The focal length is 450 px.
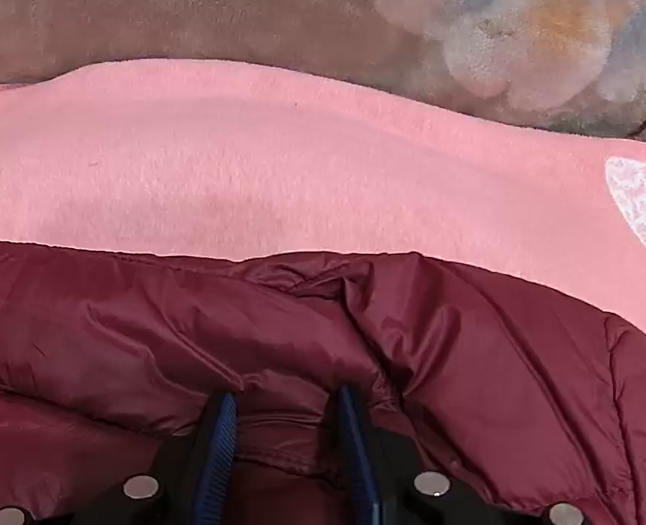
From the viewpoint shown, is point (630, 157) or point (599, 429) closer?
point (599, 429)

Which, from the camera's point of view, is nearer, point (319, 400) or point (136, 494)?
point (136, 494)

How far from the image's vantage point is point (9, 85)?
236 mm

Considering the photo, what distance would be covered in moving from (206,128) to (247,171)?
0.037 m

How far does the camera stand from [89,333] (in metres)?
0.107

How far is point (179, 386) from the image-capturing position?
10.9 centimetres

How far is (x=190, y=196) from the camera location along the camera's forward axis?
162mm

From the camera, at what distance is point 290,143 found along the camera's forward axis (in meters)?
0.190

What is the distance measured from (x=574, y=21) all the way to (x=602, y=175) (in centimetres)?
9.2

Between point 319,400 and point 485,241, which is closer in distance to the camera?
point 319,400

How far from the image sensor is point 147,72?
0.728ft

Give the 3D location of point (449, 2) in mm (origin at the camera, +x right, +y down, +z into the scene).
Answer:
(68, -136, 203)

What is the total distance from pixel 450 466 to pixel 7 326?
12.5 centimetres

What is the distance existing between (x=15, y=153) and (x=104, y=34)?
0.089 m

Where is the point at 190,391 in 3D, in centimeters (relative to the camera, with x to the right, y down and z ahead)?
(-3.4, 3.3, 11.0)

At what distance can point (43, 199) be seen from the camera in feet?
0.518

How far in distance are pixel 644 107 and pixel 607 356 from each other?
226mm

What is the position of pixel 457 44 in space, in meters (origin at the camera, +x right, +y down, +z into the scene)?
(0.077, -0.122, 0.225)

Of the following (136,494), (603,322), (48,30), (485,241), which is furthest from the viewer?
(48,30)

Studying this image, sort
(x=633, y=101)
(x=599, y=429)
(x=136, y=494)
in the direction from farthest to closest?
1. (x=633, y=101)
2. (x=599, y=429)
3. (x=136, y=494)

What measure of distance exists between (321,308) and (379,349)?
19mm

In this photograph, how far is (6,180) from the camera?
165 millimetres

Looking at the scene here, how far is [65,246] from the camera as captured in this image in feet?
0.475
